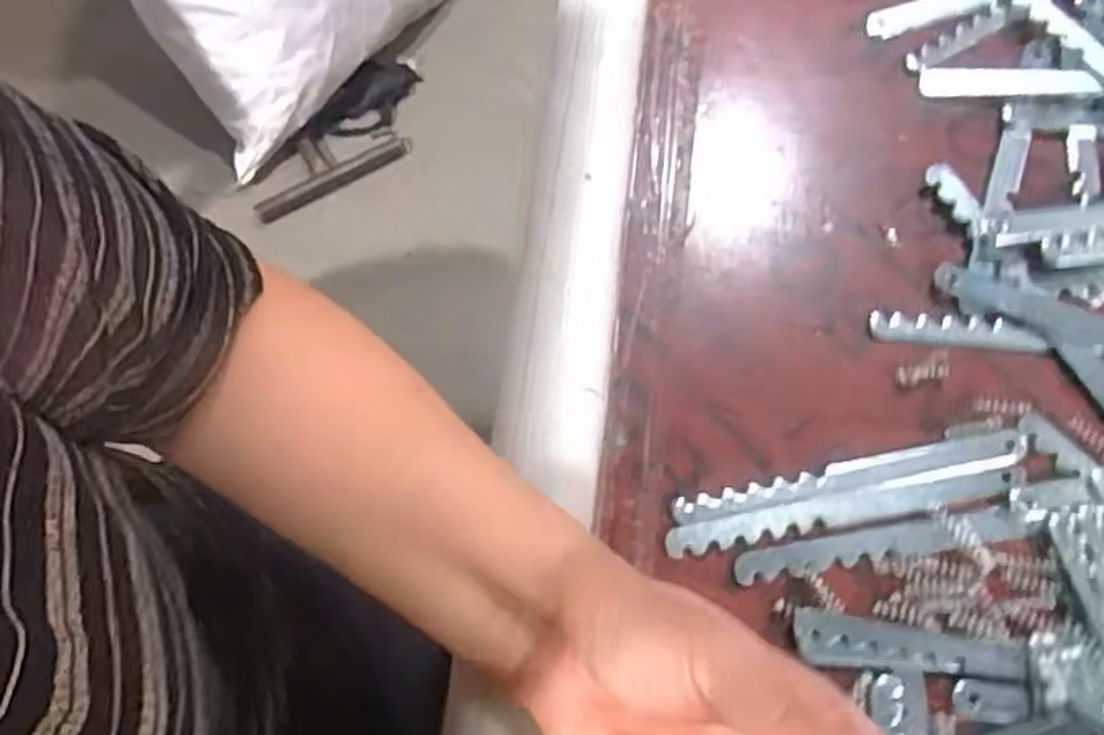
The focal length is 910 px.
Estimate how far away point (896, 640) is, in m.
0.343
